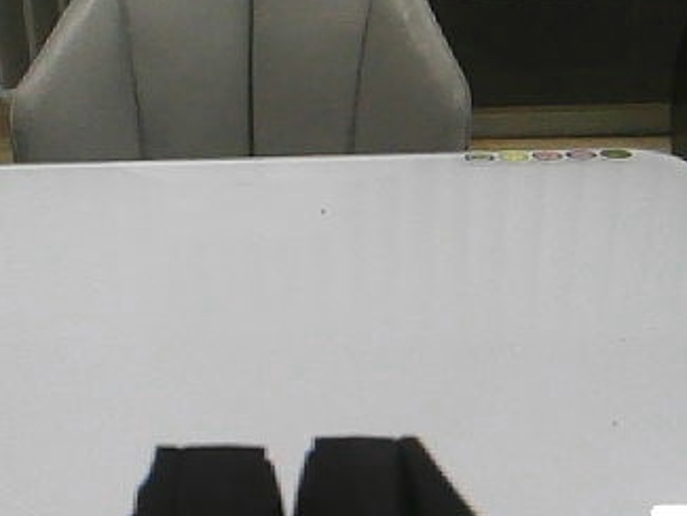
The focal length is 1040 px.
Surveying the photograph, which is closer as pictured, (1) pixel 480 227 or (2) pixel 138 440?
(2) pixel 138 440

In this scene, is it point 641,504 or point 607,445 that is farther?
point 607,445

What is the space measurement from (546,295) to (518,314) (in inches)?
1.27

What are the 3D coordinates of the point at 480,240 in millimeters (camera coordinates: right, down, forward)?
(91, -12, 702)

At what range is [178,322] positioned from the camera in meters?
0.591

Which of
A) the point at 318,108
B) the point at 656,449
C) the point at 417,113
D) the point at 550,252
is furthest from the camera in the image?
the point at 318,108

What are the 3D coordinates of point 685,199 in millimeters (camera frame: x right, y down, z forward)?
(244, -42, 770)

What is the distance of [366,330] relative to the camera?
583 millimetres

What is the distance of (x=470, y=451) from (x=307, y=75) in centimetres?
71.1

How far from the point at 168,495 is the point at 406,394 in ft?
1.361

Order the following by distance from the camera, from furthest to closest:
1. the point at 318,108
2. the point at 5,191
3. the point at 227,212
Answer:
the point at 318,108, the point at 5,191, the point at 227,212

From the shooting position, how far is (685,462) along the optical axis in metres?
0.469

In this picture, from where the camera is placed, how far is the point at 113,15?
3.611ft

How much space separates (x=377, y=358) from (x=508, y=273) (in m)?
0.136

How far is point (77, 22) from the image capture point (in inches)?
42.60

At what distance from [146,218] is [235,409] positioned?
274 millimetres

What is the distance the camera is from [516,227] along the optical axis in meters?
0.725

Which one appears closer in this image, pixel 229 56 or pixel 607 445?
pixel 607 445

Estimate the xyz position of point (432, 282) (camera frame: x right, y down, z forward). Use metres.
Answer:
(0.054, 0.015, 0.642)

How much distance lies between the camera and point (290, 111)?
113.2 cm

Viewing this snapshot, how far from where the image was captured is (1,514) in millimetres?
427

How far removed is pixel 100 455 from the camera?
46.8 centimetres

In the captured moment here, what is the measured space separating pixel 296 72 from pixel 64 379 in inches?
25.74
